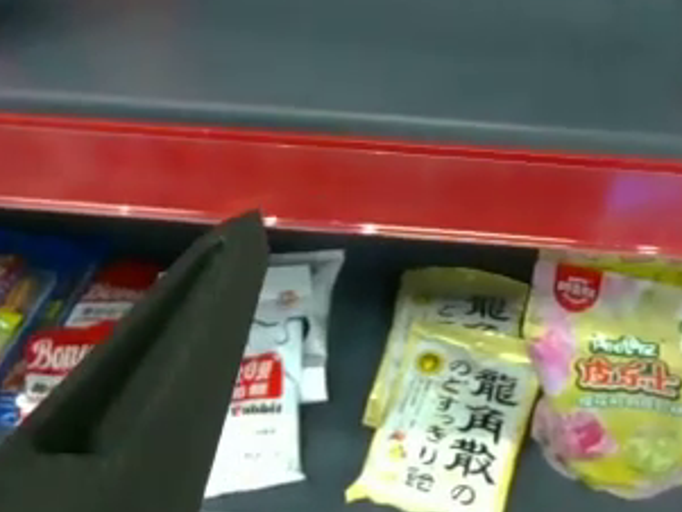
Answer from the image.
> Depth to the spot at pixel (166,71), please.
Approximately 34.9 centimeters.
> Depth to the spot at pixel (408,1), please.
Approximately 38.1 centimeters.
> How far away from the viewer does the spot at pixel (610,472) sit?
Approximately 58.0 centimeters.
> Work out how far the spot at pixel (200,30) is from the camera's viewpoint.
Approximately 37.6 centimeters.
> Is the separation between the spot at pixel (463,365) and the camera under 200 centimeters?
Yes.
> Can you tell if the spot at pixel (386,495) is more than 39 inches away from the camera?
No.
